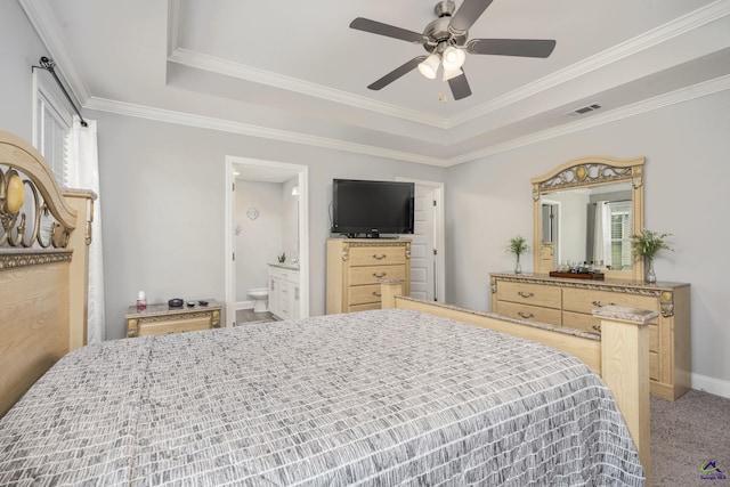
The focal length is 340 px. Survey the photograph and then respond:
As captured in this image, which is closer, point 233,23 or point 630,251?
point 233,23

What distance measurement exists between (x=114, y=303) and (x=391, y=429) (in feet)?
10.6

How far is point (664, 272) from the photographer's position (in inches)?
119

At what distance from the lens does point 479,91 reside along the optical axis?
341 cm

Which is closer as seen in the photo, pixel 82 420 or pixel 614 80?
pixel 82 420

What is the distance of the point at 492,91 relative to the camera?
134 inches

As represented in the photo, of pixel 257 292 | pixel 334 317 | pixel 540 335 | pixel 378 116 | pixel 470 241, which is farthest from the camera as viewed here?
pixel 257 292

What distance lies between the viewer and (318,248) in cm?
414

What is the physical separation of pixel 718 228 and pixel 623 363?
8.02ft

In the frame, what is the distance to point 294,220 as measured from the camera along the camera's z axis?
6121mm

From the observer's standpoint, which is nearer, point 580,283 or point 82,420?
point 82,420

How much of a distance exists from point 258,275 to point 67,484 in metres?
6.12

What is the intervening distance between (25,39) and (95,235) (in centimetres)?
146

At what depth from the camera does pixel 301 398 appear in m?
0.98

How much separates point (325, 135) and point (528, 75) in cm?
216

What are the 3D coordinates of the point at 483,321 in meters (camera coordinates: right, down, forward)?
(0.66, 0.44, 1.91)

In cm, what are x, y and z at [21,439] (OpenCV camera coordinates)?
(-75, 43, 74)

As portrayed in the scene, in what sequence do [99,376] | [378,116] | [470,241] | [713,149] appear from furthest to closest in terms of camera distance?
[470,241]
[378,116]
[713,149]
[99,376]

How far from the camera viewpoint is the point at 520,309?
367 centimetres

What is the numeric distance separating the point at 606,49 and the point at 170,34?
328 cm

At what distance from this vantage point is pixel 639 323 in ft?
3.98

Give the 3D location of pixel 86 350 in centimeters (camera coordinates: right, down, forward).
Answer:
(-115, 44, 140)

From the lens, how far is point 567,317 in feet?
10.7
